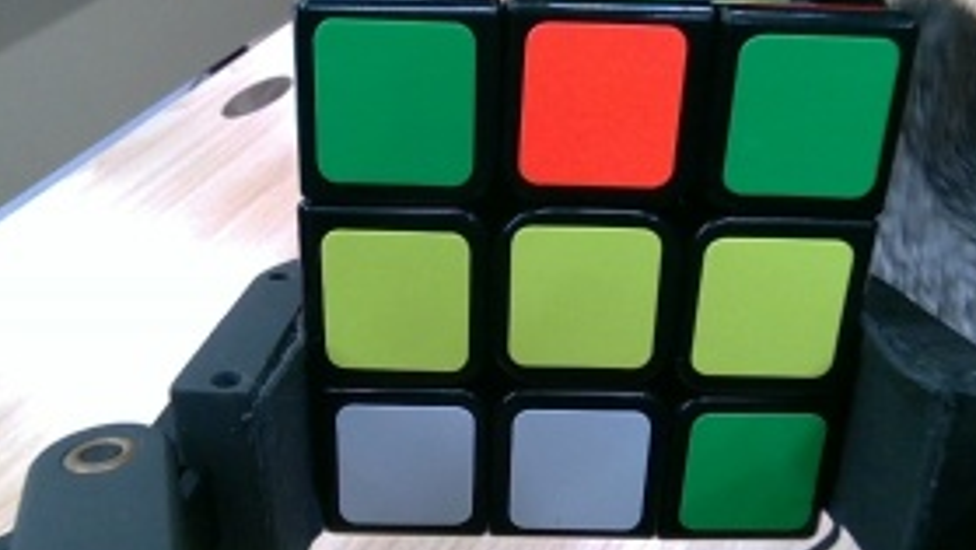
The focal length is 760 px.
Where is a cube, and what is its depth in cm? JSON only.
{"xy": [599, 260], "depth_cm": 8.2}
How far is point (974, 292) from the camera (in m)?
0.187
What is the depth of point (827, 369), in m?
0.084
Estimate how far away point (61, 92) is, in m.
1.434
